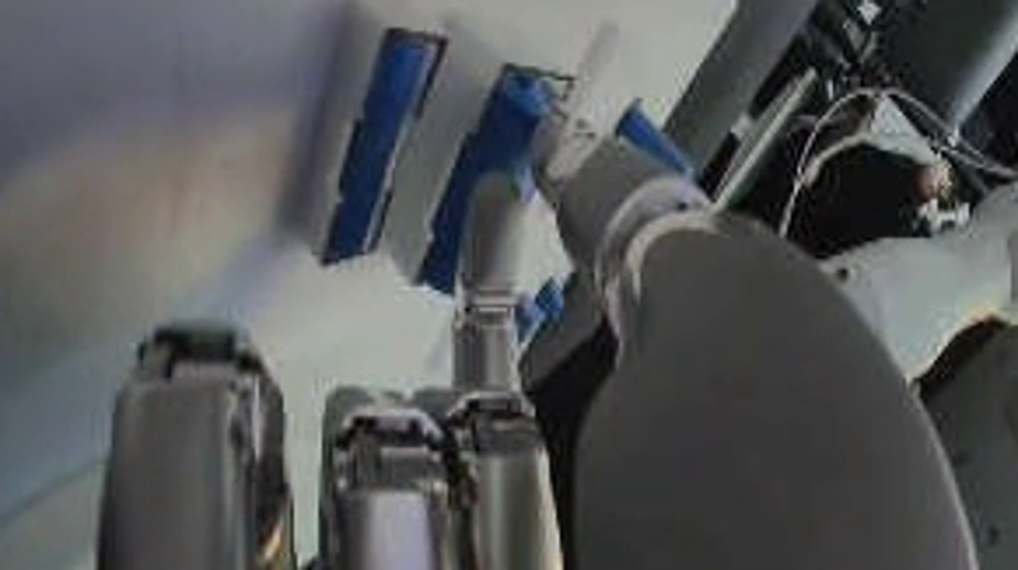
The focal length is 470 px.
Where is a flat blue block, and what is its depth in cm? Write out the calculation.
Position in the image: (379, 145)
Opposite edges: (346, 256), (417, 33)
Span in pixels = √((417 - 346)² + (256 - 33)²) = 234 px
True span ≈ 5.2 cm
Depth = focal length · true span / span in pixels = 470 · 5.2 / 234 = 10.4 cm
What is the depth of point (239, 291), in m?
0.108
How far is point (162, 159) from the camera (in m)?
0.070
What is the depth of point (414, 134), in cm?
11.2
